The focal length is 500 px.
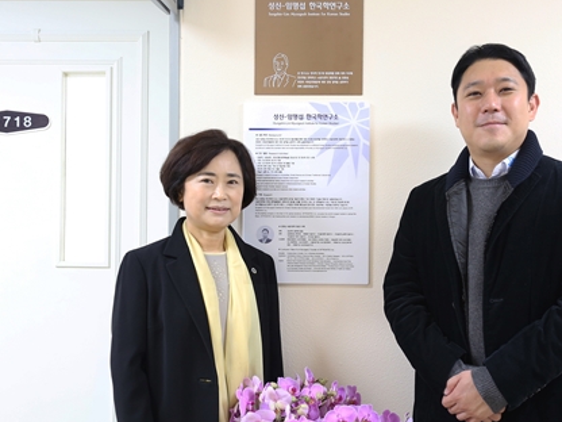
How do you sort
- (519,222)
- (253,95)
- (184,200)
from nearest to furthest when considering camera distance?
1. (519,222)
2. (184,200)
3. (253,95)

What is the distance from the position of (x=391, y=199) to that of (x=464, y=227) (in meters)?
0.40

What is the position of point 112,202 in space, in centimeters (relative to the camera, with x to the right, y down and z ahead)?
(-61, -3, 191)

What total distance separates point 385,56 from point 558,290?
90cm

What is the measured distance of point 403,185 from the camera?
1.64 meters

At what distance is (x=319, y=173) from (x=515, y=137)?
2.06ft

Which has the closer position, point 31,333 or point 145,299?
point 145,299

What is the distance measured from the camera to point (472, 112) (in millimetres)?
1255

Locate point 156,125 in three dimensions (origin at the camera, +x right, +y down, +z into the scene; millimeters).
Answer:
(-451, -312, 1890)

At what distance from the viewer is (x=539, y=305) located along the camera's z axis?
118cm

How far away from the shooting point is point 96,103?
6.33 feet

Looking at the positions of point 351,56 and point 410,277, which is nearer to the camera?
point 410,277

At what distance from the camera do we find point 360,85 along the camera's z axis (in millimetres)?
1633

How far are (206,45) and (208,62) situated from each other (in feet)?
0.19

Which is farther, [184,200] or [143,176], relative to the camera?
[143,176]

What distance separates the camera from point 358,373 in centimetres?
164

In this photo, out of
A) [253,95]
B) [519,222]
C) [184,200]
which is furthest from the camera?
[253,95]

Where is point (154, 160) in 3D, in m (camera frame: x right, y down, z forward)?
(-0.46, -0.18, 1.89)

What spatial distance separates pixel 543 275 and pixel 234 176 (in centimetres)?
85

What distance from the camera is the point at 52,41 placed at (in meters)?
1.93

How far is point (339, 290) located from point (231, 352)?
459 millimetres

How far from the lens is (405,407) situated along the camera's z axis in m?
1.63

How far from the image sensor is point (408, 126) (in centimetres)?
163
